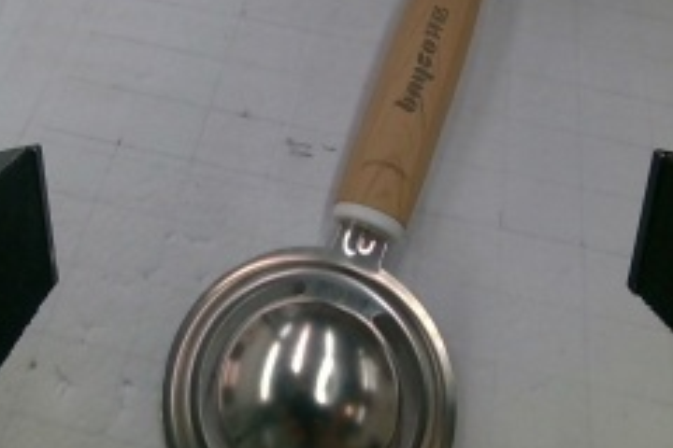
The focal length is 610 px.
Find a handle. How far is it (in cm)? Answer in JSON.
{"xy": [393, 147], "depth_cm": 17.2}
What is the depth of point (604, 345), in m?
0.166
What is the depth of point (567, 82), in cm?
21.0
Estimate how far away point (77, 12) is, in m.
0.215
